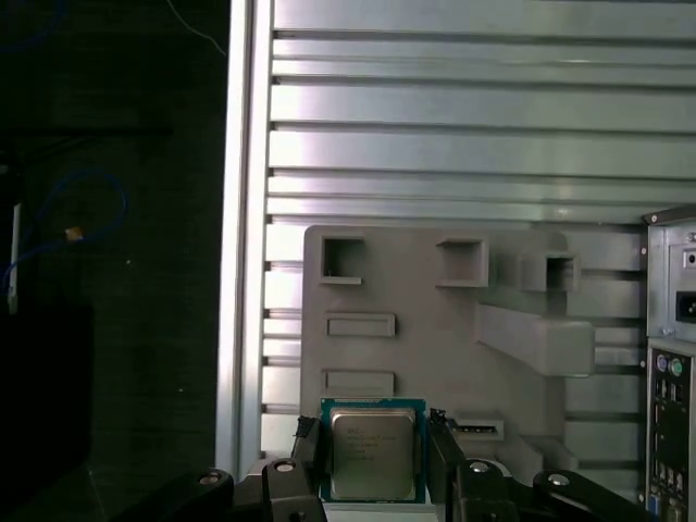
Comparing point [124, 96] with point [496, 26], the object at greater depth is point [124, 96].
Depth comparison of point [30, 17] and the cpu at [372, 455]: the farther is point [30, 17].
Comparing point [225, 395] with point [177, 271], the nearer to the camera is point [225, 395].
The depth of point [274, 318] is 0.36 m.
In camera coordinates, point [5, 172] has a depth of 1.09 m.
